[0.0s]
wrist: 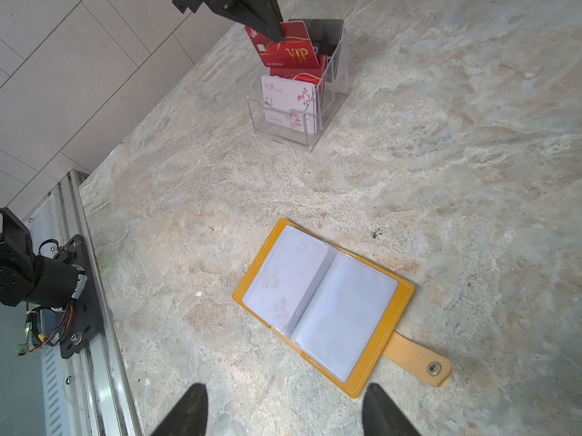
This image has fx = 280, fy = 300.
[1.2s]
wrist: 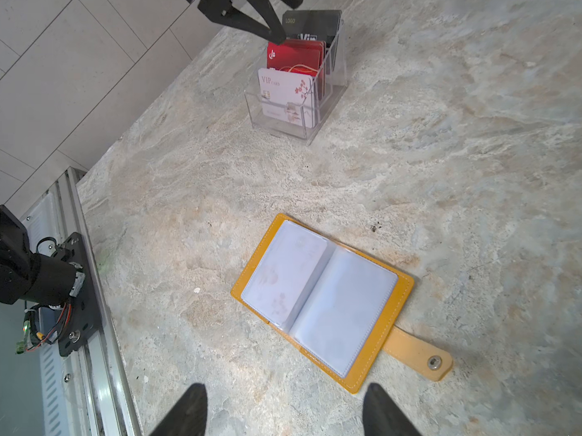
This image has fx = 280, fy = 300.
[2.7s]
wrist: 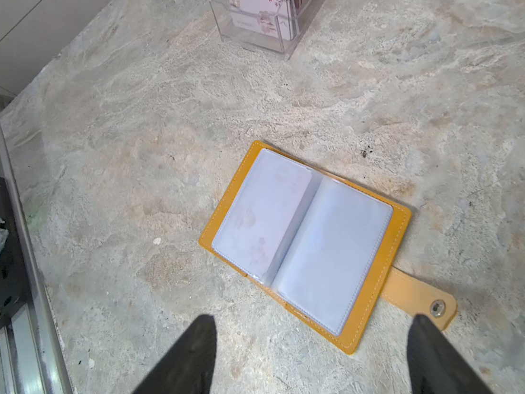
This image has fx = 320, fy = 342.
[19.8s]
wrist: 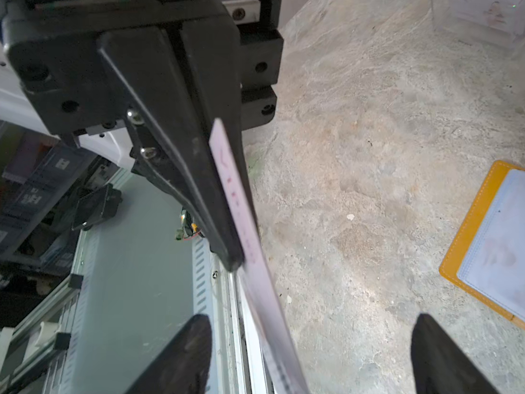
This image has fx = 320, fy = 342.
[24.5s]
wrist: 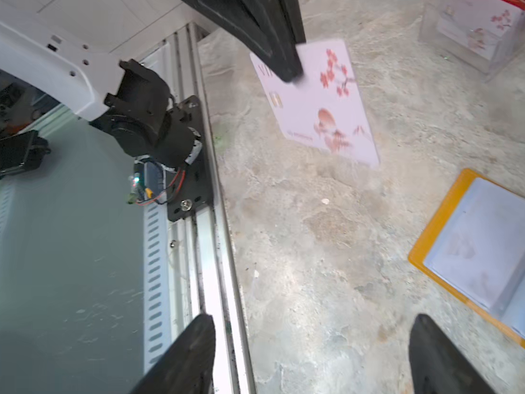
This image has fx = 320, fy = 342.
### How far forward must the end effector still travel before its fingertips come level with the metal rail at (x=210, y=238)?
26 centimetres

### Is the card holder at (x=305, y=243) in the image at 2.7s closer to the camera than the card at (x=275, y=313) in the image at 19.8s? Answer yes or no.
no

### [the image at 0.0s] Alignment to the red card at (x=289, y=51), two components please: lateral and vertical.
2 centimetres to the right; 13 centimetres up

